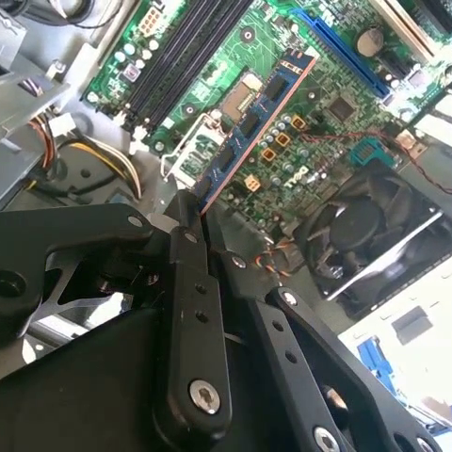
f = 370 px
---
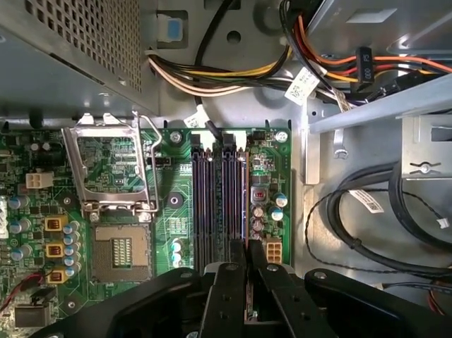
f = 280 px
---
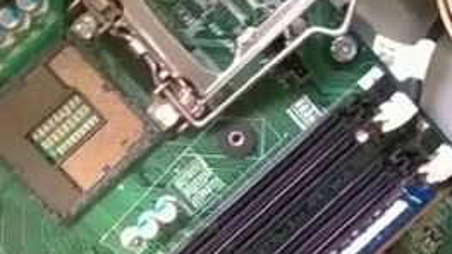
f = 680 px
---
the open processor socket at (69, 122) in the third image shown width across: 3.9 cm.
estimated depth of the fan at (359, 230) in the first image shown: 26.5 cm.
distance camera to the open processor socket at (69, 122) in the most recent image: 20.6 cm.
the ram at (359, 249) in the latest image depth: 18.7 cm.
